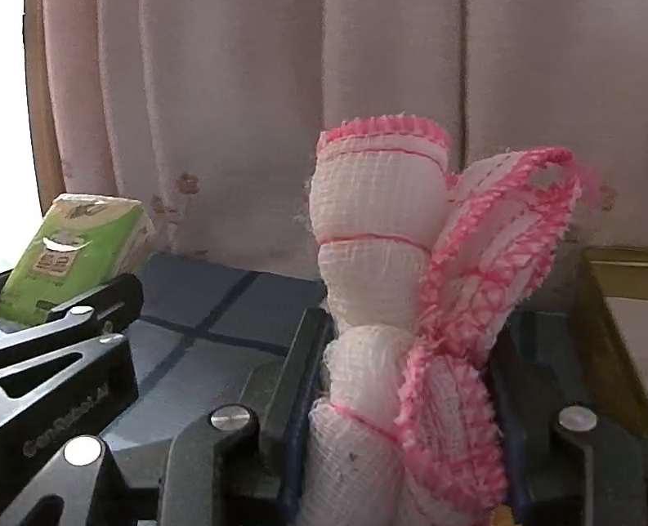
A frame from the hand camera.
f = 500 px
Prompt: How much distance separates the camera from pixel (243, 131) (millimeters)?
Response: 355 millimeters

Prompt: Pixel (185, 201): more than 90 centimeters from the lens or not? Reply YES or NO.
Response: NO

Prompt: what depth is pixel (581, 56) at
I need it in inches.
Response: 10.2 inches

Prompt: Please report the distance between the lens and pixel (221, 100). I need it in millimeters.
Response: 345 millimeters

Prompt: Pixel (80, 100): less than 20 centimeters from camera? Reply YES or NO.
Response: NO

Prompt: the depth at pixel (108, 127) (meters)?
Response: 0.383 meters

